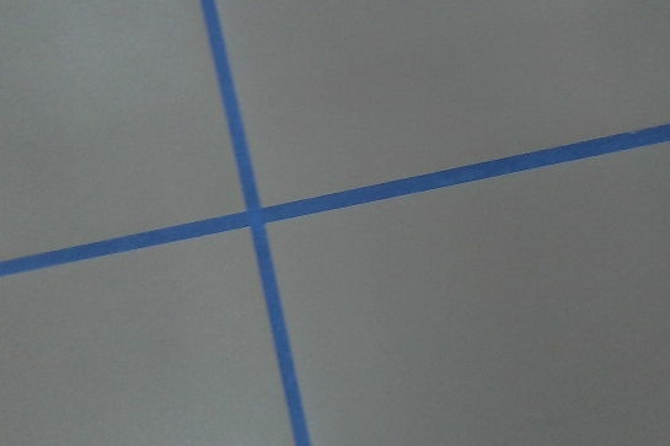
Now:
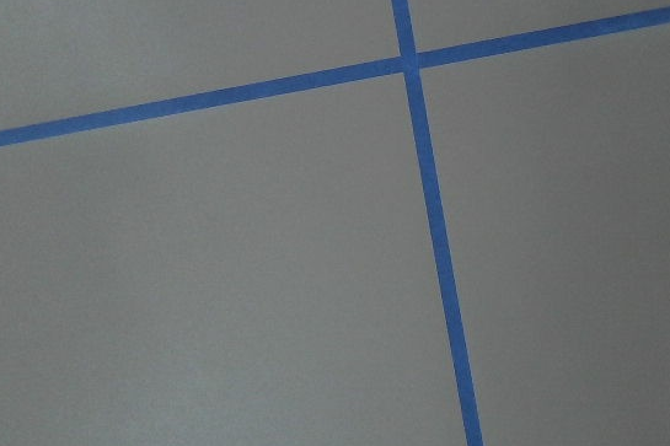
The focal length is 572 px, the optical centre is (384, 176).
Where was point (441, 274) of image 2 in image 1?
[291, 431]
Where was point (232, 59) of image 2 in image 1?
[89, 217]
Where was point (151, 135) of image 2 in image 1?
[17, 291]
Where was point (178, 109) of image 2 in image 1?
[41, 266]
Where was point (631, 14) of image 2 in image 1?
[469, 164]
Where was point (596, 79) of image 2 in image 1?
[437, 231]
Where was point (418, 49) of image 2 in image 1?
[263, 205]
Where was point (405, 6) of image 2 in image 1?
[248, 162]
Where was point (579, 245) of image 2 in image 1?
[428, 402]
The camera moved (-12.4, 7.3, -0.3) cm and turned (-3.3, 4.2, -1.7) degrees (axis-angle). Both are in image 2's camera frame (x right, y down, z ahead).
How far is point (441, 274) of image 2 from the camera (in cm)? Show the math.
Match in image 1: (291, 431)
Lens distortion: small
Corrected for the turn = (291, 431) rotated by (3.3, -4.2, 1.7) degrees = (243, 392)
Disparity in x = 243 - 441 = -198 px
Pixels from centre = 243 - 384 = -141 px
Depth = (focal length × move right - pixels from centre × move ahead) / disparity = (572 × (-12.4) - (-141) × (-0.3)) / (-198) = (-7092.8 - 42.3) / (-198) = -7135.1 / (-198) = 36.0 cm
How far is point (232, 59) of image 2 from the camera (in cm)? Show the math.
Match in image 1: (89, 217)
Lens distortion: small
Corrected for the turn = (89, 217) rotated by (3.3, -4.2, 1.7) degrees = (34, 175)
Disparity in x = 34 - 232 = -198 px
Pixels from centre = 34 - 384 = -350 px
Depth = (focal length × move right - pixels from centre × move ahead) / disparity = (572 × (-12.4) - (-350) × (-0.3)) / (-198) = (-7092.8 - 105) / (-198) = -7197.8 / (-198) = 36.4 cm
